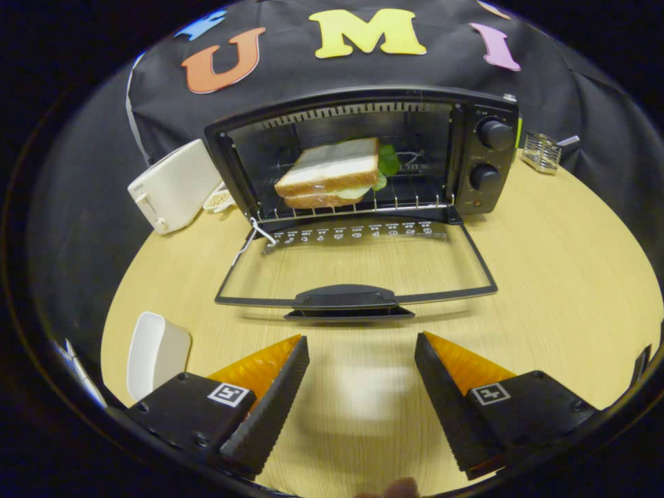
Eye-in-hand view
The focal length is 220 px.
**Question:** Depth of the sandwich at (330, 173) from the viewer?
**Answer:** The sandwich at (330, 173) sits about 213 mm away.

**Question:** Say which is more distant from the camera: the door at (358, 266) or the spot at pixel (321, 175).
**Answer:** The door at (358, 266) is further away.

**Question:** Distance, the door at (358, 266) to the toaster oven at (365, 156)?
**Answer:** Approximately 141 mm.

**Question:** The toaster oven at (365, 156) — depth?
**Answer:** 223 mm or so.

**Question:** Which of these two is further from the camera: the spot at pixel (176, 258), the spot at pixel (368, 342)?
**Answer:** The spot at pixel (176, 258) is the farther one.

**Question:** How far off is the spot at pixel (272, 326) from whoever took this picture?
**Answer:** Its depth is about 206 mm.

